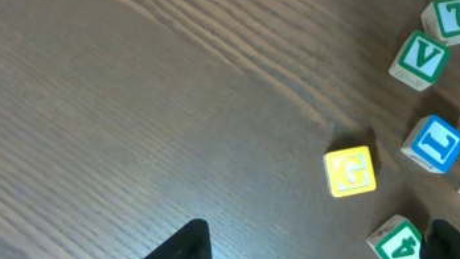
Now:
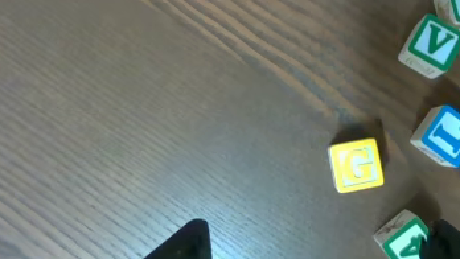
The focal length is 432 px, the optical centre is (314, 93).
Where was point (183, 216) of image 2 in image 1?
[184, 220]
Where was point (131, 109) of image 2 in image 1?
[137, 119]
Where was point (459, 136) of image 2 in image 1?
[446, 144]
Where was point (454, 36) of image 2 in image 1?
[440, 51]
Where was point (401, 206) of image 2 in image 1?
[392, 211]
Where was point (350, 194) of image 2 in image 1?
[344, 199]
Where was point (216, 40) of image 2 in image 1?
[218, 54]
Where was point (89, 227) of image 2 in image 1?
[94, 233]
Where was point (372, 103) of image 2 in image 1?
[364, 114]
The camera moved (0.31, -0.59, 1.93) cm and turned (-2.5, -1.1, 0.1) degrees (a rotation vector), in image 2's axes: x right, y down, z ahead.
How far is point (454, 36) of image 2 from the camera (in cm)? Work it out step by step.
In image 1: (440, 51)
Lens distortion: small
Without the rotation = (440, 51) rotated by (2.5, 1.1, -0.1) degrees = (450, 31)
Parallax in y = 31 − 36 = -5 px, too small to triangulate
Depth by eye ≈ 28.5 cm
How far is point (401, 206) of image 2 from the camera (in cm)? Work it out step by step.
In image 1: (392, 211)
Lens distortion: small
Without the rotation = (392, 211) rotated by (2.5, 1.1, -0.1) degrees = (400, 191)
Parallax in y = 191 − 206 = -15 px
Pixels from centre = 191 − 93 = 98 px
Depth = (focal length × move down − pixels from centre × move ahead) ÷ parallax = (432 × (-0.59) − 98 × 1.93) ÷ (-15) = (-254.88 − 189.14) ÷ (-15) = -444.02 ÷ (-15) = 29.6 cm
